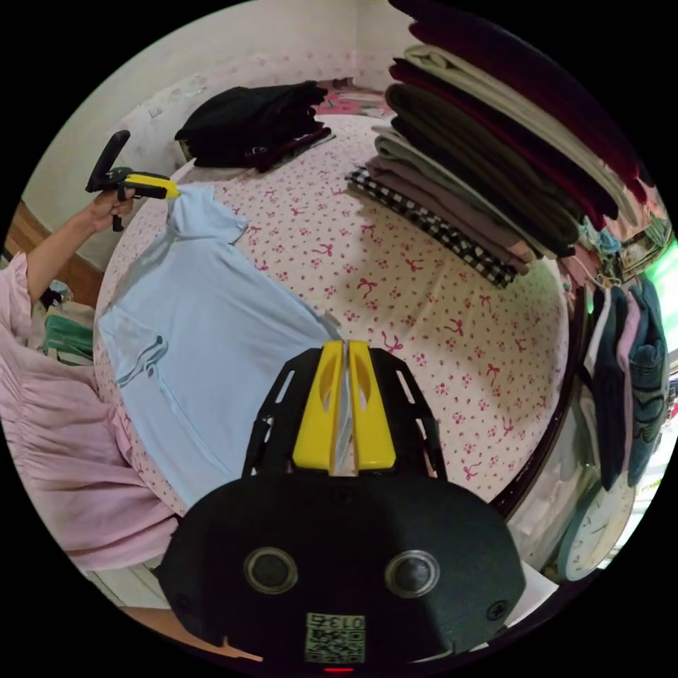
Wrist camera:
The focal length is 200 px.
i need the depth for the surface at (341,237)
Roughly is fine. 294 mm
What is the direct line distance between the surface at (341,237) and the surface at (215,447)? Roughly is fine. 366 mm
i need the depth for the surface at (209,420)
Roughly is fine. 225 mm
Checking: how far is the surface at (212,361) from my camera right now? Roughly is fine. 244 mm
